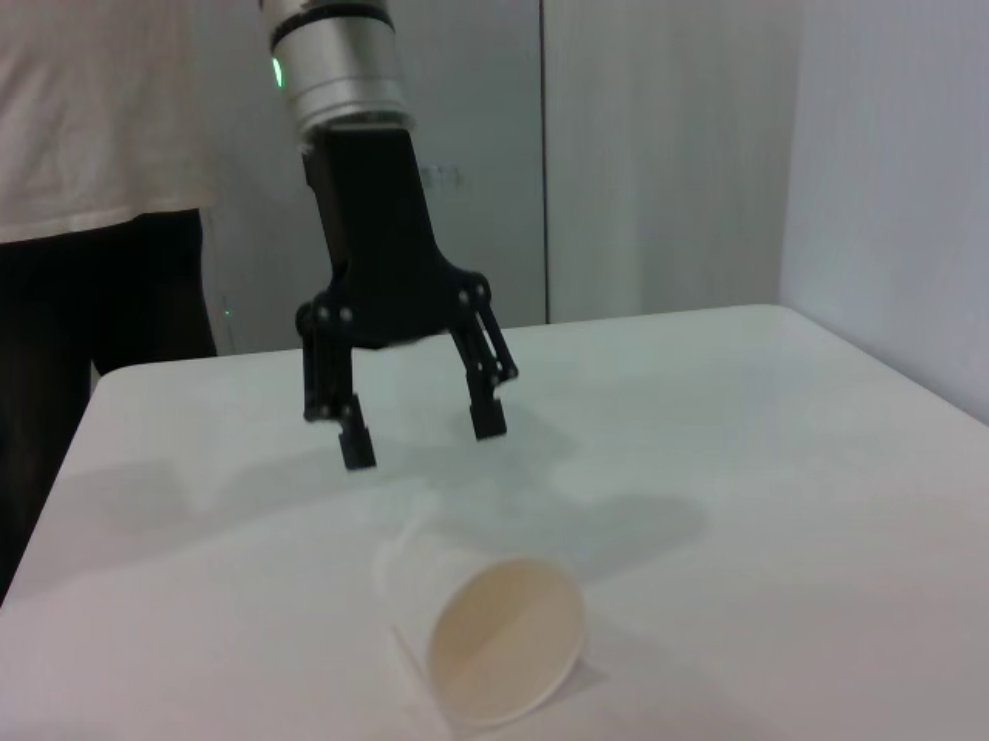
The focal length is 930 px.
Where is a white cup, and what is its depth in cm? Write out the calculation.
Pixel: (486, 618)
Opposite edges: (410, 656), (553, 567)
Size in the image = √((553 - 410)² + (656 - 567)²) = 168 px
Actual size ≈ 8.0 cm
Distance from the camera = focal length × actual size / size in the image = 930 × 8.0 / 168 = 44.3 cm
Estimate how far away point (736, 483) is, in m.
0.574
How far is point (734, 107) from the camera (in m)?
1.192
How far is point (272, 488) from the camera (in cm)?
56.9
